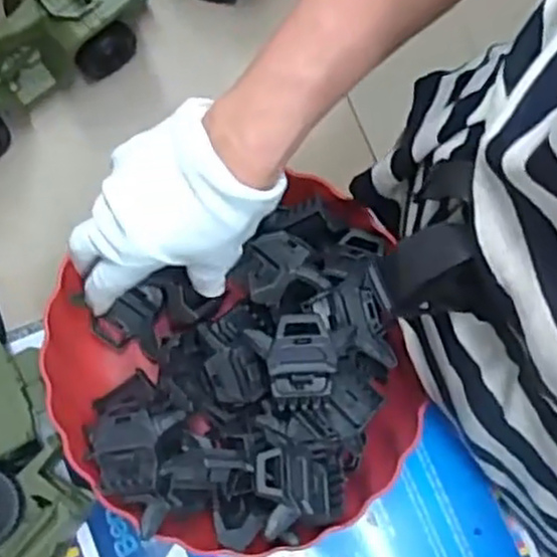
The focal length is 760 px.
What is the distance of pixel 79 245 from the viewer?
44.5cm

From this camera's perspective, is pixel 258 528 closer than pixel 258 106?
No

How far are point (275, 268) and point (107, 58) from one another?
20.7 cm

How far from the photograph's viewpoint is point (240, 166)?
1.286ft

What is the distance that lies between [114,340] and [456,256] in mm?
261

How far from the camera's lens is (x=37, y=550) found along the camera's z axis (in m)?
0.423

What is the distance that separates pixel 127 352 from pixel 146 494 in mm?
110

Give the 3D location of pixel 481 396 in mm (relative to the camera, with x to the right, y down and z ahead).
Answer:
(102, 61, 388)

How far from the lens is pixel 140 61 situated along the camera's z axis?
1.886 ft

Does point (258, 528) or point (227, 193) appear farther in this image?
point (258, 528)

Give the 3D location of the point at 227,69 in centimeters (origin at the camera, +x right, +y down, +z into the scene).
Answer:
(-4.0, -16.1, 59.7)

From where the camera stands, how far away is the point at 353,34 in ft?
1.231

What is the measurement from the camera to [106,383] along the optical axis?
20.33 inches

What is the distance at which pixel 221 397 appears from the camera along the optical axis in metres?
0.488

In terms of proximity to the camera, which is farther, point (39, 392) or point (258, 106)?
point (39, 392)

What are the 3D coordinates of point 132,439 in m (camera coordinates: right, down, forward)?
(-0.089, 0.098, 0.451)

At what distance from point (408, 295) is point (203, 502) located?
8.05 inches

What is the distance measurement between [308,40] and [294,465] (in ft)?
0.779

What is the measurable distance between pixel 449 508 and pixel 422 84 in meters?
0.278

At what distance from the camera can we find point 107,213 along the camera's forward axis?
1.403 feet

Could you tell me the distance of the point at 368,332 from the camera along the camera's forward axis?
48.3 centimetres
